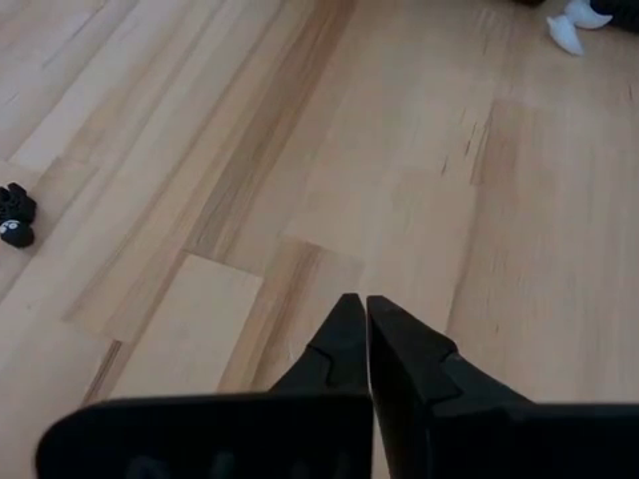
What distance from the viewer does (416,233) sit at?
0.750 ft

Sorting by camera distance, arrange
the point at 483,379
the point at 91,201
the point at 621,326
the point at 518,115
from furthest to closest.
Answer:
the point at 518,115 → the point at 91,201 → the point at 621,326 → the point at 483,379

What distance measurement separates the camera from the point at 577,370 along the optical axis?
196 mm

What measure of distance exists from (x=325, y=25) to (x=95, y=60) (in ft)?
0.503

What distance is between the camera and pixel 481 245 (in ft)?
0.739

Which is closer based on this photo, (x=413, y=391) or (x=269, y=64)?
(x=413, y=391)

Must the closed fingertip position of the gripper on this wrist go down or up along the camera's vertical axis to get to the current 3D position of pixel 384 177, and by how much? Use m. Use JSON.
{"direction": "up", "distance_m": 0.055}

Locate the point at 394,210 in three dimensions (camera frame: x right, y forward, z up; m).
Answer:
(0.041, 0.235, 0.016)

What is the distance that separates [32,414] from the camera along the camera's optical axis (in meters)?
0.190

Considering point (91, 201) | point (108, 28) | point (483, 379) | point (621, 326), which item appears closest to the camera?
point (483, 379)

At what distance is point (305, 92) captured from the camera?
27.3 cm

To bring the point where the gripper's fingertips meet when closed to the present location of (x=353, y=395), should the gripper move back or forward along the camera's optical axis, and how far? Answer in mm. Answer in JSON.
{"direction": "back", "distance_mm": 72}

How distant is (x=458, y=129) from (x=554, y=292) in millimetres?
111

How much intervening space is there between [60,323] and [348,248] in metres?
0.142

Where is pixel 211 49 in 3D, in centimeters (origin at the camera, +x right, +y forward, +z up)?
(-7.2, 29.0, 12.6)

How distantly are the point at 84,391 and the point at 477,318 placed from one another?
18.4cm

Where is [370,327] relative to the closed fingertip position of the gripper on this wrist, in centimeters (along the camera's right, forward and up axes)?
(-0.5, -2.0, 0.2)

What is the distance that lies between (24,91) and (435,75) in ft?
0.846

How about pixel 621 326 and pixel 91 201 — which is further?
pixel 91 201

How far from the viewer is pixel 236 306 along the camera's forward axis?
0.693 ft

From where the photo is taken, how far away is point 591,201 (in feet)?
0.779

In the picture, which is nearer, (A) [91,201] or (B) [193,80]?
(A) [91,201]

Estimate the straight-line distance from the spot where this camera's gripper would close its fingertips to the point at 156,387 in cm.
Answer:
13.2

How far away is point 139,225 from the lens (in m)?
0.231

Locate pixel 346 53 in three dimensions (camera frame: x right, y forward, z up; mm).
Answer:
(19, 289, 125)

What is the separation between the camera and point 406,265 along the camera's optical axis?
0.221m
